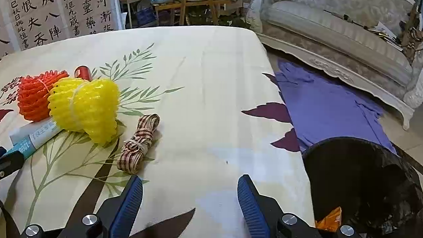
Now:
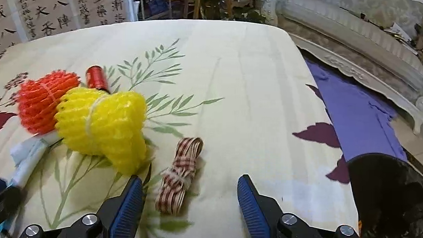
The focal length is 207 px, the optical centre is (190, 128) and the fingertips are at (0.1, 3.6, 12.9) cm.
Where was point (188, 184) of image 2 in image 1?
[145, 149]
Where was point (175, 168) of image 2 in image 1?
[134, 137]
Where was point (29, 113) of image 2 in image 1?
[27, 102]
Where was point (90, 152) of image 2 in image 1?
[73, 128]
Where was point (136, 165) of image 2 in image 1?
[108, 139]
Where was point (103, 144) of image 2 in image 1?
[82, 119]
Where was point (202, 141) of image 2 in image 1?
[158, 117]
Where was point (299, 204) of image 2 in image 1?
[243, 166]
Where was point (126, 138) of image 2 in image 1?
[98, 111]
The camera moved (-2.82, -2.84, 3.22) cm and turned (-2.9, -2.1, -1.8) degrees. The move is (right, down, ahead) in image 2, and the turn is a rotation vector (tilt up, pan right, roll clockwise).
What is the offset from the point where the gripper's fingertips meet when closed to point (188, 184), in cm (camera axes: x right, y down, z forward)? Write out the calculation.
In image 1: (145, 149)
Lens distortion: small
Without the rotation = (145, 149) rotated by (2.9, 2.1, 1.8) degrees = (153, 137)
Parallax in y = 137 - 184 = -47 px
Pixels from centre = 137 - 128 = 9 px
Depth = (focal length * move down - pixels from centre * move ahead) / parallax = (207 * (-2.84) - 9 * 3.22) / (-47) = (-587.88 - 28.98) / (-47) = -616.86 / (-47) = 13.1 cm
Right of the camera = (x - centre x) * depth / focal length = (188 - 190) * 13.1 / 207 = -0.1 cm
Down from the camera = (y - centre y) * depth / focal length = (184 - 128) * 13.1 / 207 = 3.5 cm
Offset = (right, down, depth) - fingertips = (-0.1, 3.5, 13.1) - (0.1, 3.6, 12.9) = (-0.2, -0.1, 0.2) cm
Would closing now pinch that exact spot? yes
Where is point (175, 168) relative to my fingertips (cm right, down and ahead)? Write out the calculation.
In image 1: (134, 137)
Lens distortion: small
Without the rotation = (134, 137) rotated by (2.9, 2.1, 1.8) degrees = (142, 125)
Parallax in y = 125 - 168 = -43 px
Pixels from centre = 125 - 128 = -3 px
Depth = (focal length * move down - pixels from centre * move ahead) / parallax = (207 * (-2.84) - (-3) * 3.22) / (-43) = (-587.88 - (-9.66)) / (-43) = -578.22 / (-43) = 13.4 cm
Right of the camera = (x - centre x) * depth / focal length = (175 - 190) * 13.4 / 207 = -1.0 cm
Down from the camera = (y - centre y) * depth / focal length = (168 - 128) * 13.4 / 207 = 2.6 cm
Offset = (right, down, depth) - fingertips = (-1.0, 2.6, 13.4) - (0.1, 3.6, 12.9) = (-1.1, -1.0, 0.5) cm
Would closing now pinch that exact spot? maybe
